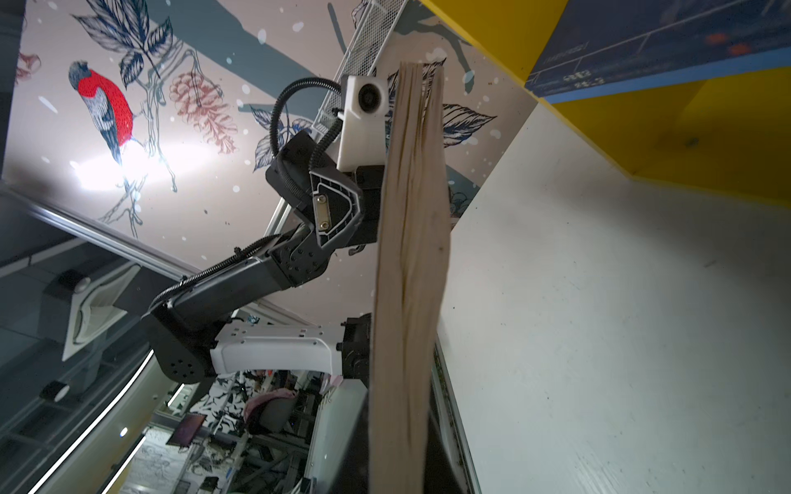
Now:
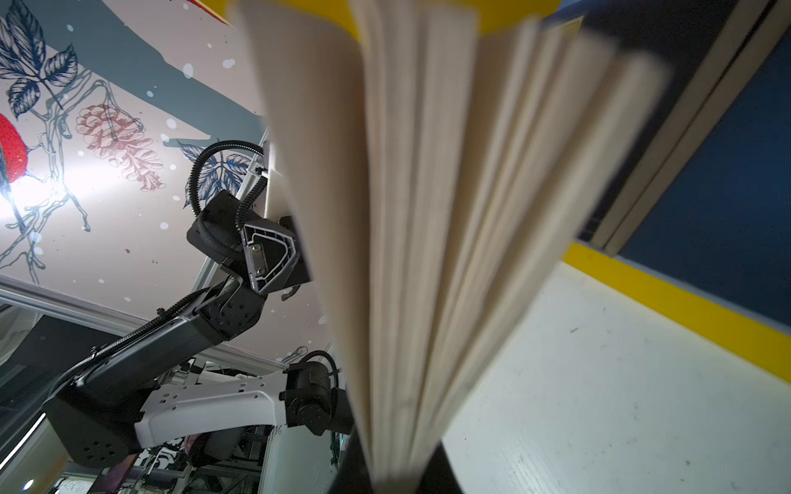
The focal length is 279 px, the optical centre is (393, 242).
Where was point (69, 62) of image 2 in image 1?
[166, 34]
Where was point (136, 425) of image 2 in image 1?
[211, 351]
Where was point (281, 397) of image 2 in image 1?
[338, 347]
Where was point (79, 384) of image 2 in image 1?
[169, 306]
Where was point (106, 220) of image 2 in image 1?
[190, 182]
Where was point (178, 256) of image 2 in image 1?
[246, 218]
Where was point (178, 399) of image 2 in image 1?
[246, 334]
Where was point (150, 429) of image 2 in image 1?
[222, 357]
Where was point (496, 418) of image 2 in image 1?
[590, 374]
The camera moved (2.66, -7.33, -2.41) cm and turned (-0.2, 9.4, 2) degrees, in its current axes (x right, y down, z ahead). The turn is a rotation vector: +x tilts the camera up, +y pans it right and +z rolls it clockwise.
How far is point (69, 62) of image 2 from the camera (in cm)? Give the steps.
Same point in image 1: (166, 34)
Lens distortion: small, but non-square pixels can throw off triangulation
Depth ≈ 50.0 cm
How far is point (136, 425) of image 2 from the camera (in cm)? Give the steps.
Same point in image 1: (211, 351)
Lens distortion: small, but non-square pixels can throw off triangulation
Depth ≈ 37.0 cm
